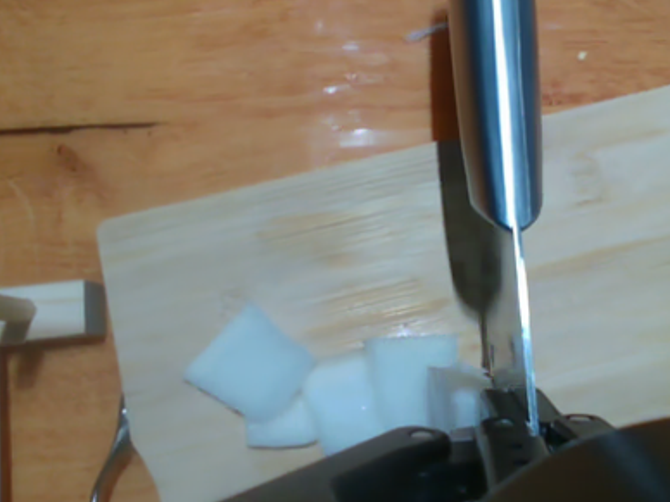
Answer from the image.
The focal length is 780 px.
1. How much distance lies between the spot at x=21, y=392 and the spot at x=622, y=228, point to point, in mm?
I get 223 mm.
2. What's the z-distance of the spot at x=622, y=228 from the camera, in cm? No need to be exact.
The spot at x=622, y=228 sits about 27 cm away.
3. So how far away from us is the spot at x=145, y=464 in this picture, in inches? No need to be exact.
11 in or so.
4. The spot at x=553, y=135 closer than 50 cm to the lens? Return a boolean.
true
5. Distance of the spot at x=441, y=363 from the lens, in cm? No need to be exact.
The camera is 26 cm from the spot at x=441, y=363.
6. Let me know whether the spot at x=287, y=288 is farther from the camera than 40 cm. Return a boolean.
false
